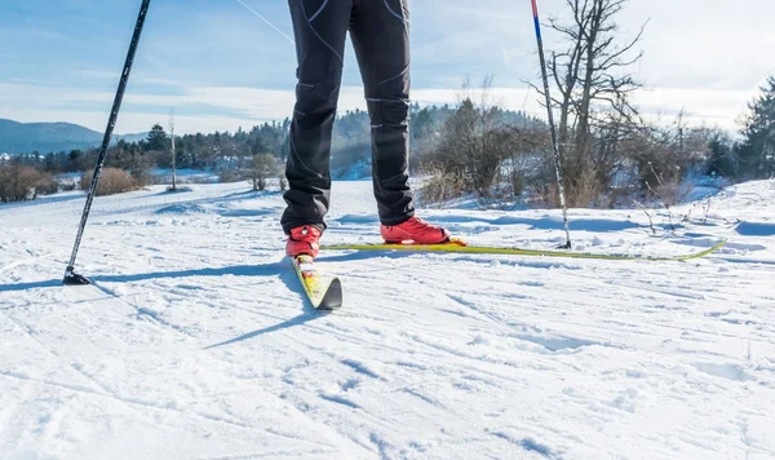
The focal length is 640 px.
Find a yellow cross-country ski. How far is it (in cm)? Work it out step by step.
Location: (516, 251)
Opposite edges: (326, 247), (721, 247)
Size in pixels = 721 - 326 = 395 px
Real size ≈ 156.9 cm
Depth = focal length × real size / size in pixels = 640 × 156.9 / 395 = 254.2 cm
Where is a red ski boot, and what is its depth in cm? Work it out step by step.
Location: (415, 233)
Opposite edges: (381, 230), (448, 234)
Size in pixels = √((448 - 381)² + (234 - 230)²) = 67 px
Real size ≈ 28.0 cm
Depth = focal length × real size / size in pixels = 640 × 28.0 / 67 = 267.5 cm
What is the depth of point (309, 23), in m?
2.236
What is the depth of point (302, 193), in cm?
231.3
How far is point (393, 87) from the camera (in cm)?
252.8
